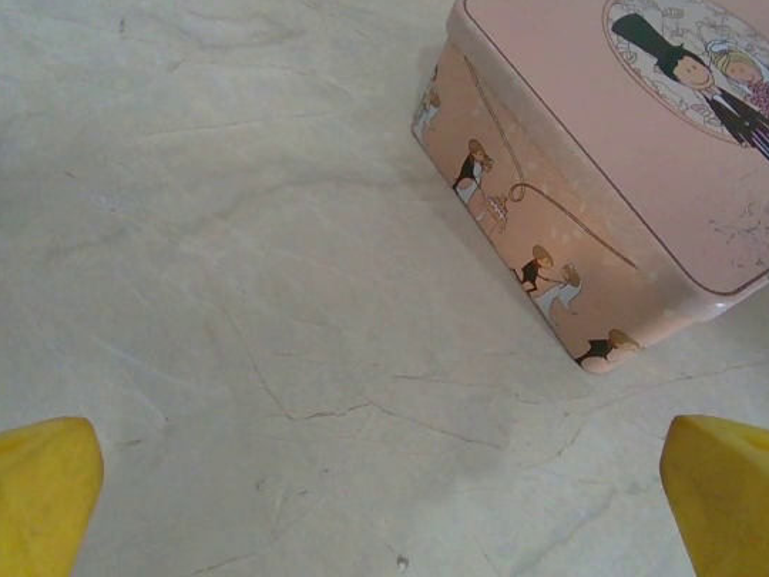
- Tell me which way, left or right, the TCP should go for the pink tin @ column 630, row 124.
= right
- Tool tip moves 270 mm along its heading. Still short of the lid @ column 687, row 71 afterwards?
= no
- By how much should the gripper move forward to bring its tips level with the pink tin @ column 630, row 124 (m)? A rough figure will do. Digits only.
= 0.17
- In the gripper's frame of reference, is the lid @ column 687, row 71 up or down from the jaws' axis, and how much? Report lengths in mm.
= up 26
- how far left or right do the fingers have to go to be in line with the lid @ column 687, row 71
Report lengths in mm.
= right 152
